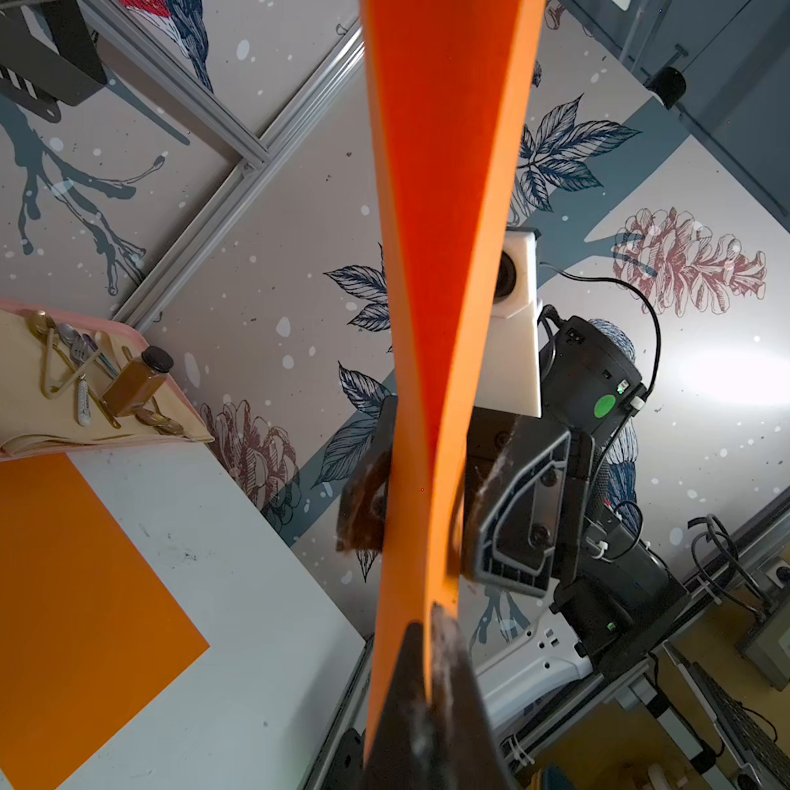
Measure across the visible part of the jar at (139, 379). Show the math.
Physical span ≈ 11.8 cm
Edges: (112, 413), (164, 350)
Apparent span = √((164 − 112)² + (413 − 350)²) = 82 px
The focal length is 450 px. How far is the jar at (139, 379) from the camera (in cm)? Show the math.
Distance from the camera = focal length × physical span / apparent span = 450 × 11.8 / 82 = 64.8 cm
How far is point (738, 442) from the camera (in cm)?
72.3
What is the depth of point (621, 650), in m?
0.463
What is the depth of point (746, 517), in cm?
72.4
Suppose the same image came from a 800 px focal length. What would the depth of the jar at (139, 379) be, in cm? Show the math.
Distance from the camera = focal length × physical span / apparent span = 800 × 11.8 / 82 = 115.1 cm
